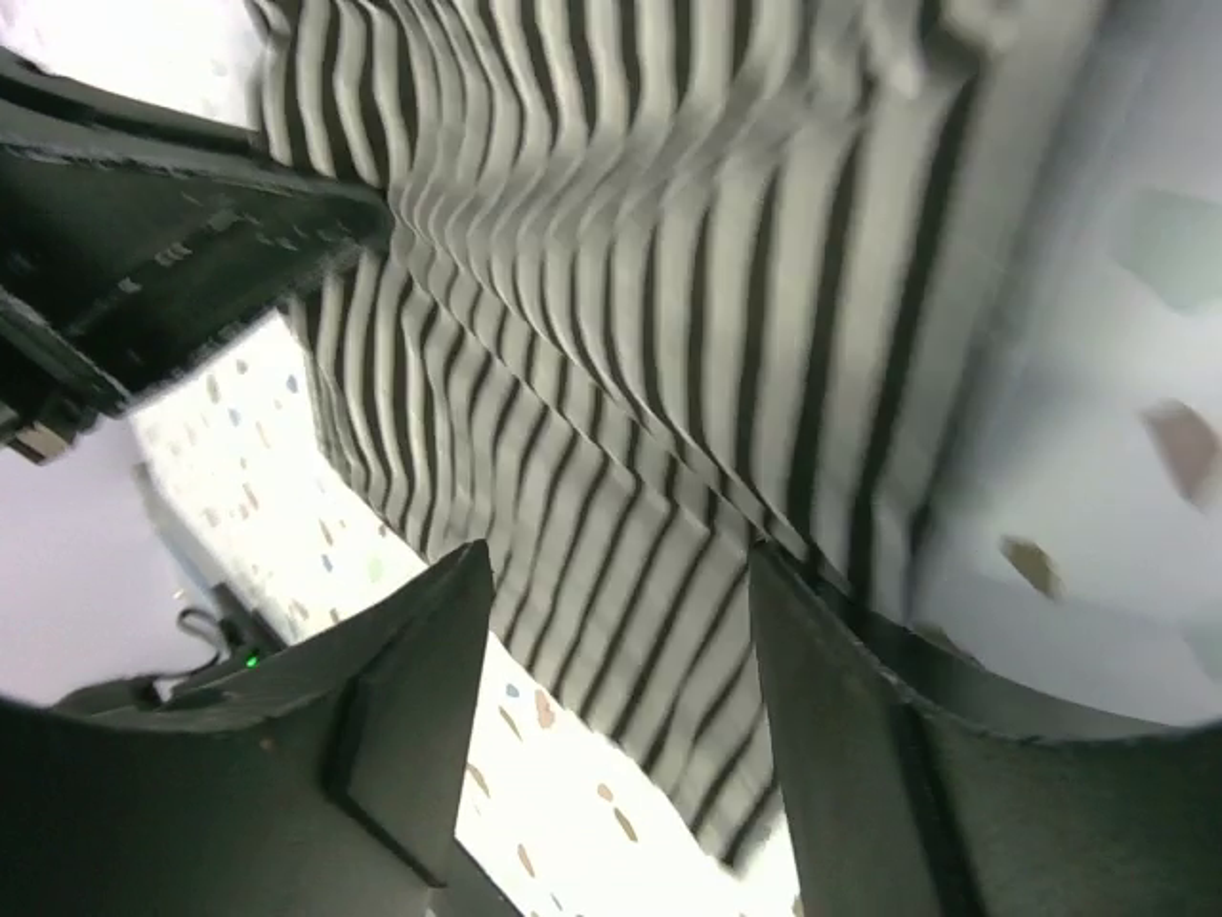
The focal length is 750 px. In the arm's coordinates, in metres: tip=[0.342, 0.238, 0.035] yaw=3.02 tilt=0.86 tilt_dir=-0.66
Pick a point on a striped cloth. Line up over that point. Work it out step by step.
Striped cloth: pixel (669, 319)
Spot straight below the gripper: (695, 518)
Error right in the image ≈ -0.004 m
Error up in the image ≈ 0.044 m
Image right, in the arm's axes = (cos(yaw), sin(yaw)) = (cos(3.02), sin(3.02)) = (-0.993, 0.121)
Image up, in the arm's axes = (-sin(yaw), cos(yaw)) = (-0.121, -0.993)
Move = error right × image right + error up × image up = -0.004 × (-0.993, 0.121) + 0.044 × (-0.121, -0.993) = (-0.001, -0.044) m
New position = tip + move = (0.342, 0.238) + (-0.001, -0.044) = (0.341, 0.194) m
Distance to move = √((-0.001)² + (-0.044)²) = 0.044 m
Lined up before moving (within 0.02 m)? 0.044 ≥ 0.02, so no
